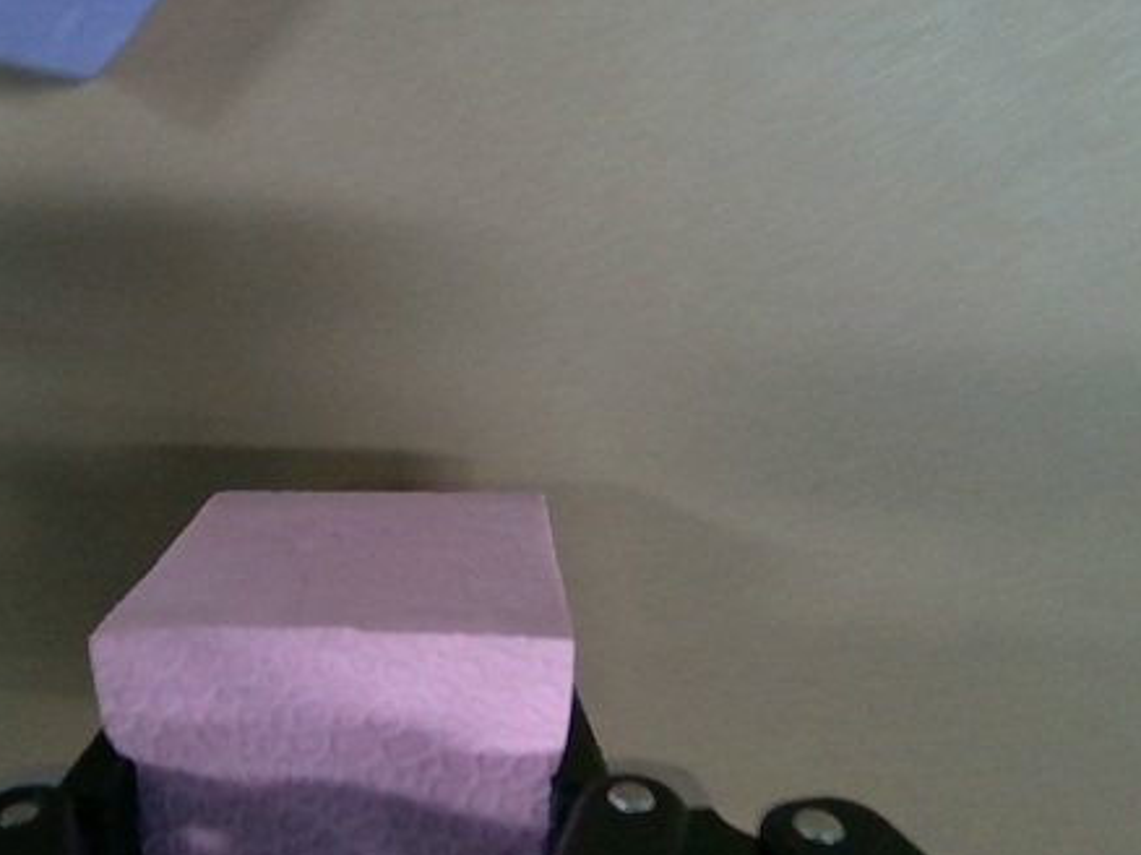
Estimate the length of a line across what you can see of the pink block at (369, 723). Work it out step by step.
Real size ~ 5.6 cm
Endpoints: (105, 723), (566, 723)
Apparent size = 566 - 105 = 461 px
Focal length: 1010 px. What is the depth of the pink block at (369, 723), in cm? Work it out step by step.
Distance from the camera = focal length * real size / apparent size = 1010 * 5.6 / 461 = 12.3 cm
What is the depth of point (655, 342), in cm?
21.0
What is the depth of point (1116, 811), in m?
0.214
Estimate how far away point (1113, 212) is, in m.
0.194
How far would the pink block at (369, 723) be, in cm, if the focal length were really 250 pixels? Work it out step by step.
Distance from the camera = focal length * real size / apparent size = 250 * 5.6 / 461 = 3.0 cm
